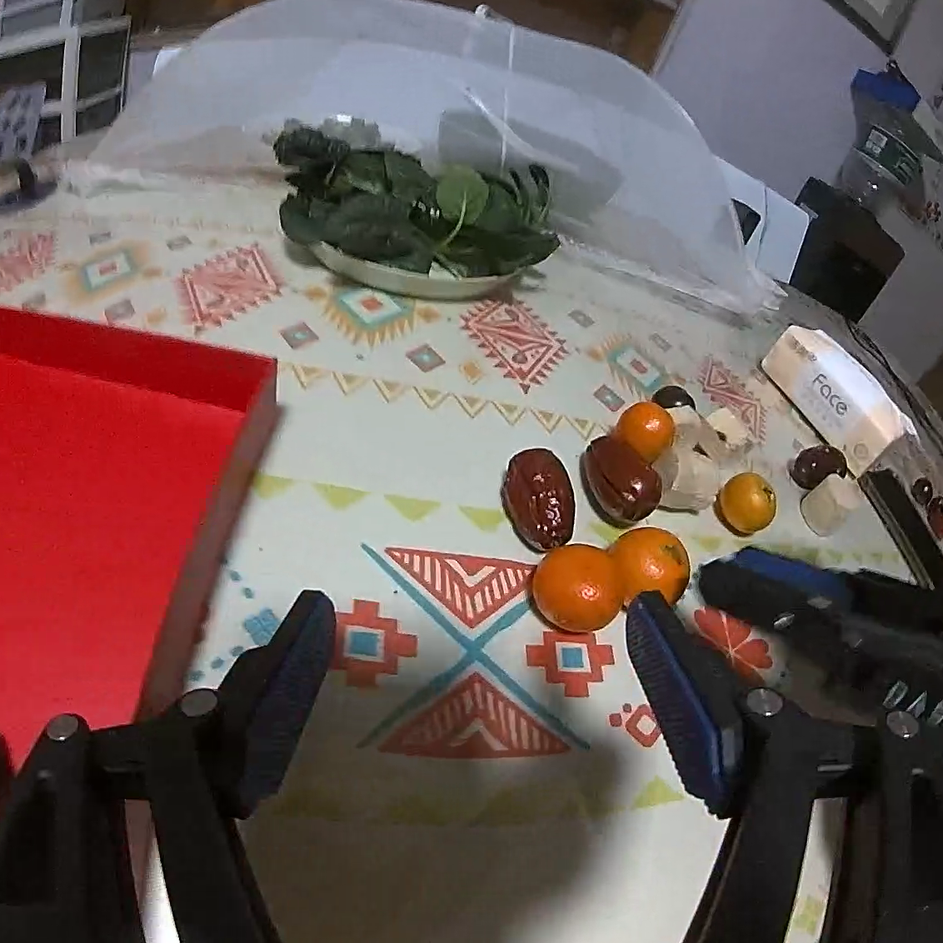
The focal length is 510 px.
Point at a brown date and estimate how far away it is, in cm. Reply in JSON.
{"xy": [538, 490], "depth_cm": 20.6}
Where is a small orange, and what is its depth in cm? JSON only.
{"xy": [576, 581], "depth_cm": 17.7}
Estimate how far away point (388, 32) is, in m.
0.37
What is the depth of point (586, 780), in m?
0.15
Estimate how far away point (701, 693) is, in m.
0.08
